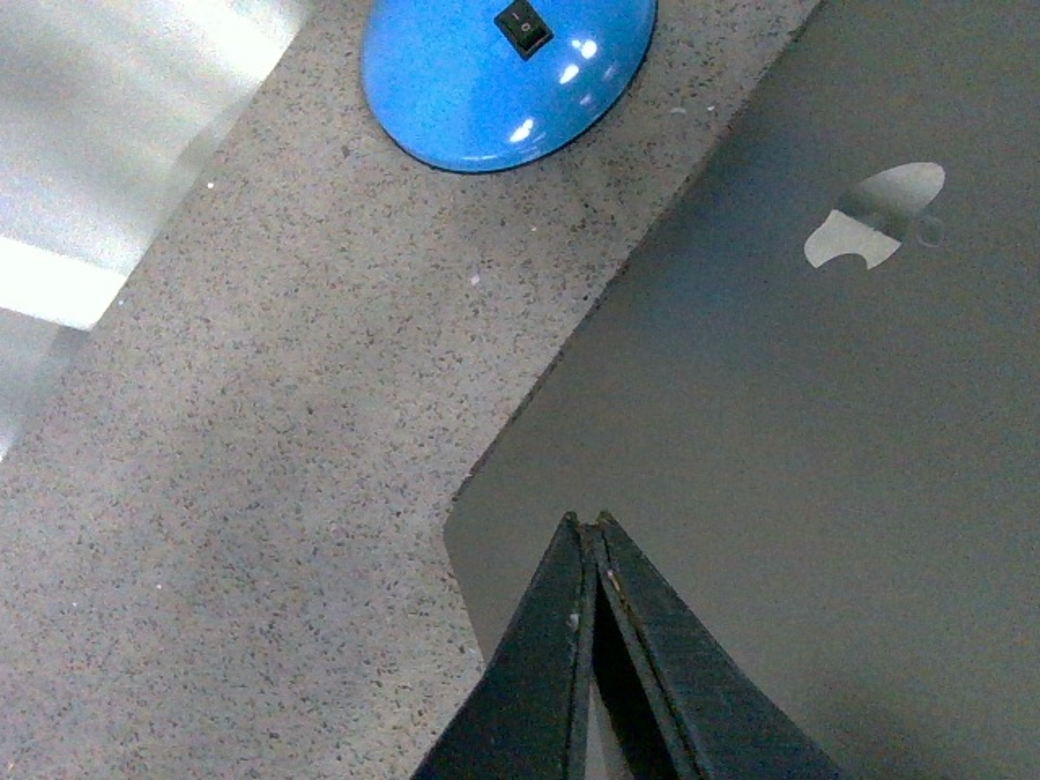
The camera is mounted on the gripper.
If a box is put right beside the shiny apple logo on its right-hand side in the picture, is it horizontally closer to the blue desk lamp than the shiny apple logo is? No
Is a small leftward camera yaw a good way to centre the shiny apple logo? No
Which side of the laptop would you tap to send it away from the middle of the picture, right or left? Left
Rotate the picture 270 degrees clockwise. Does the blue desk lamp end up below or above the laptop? Below
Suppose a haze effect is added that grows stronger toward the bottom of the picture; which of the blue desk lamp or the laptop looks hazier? The laptop
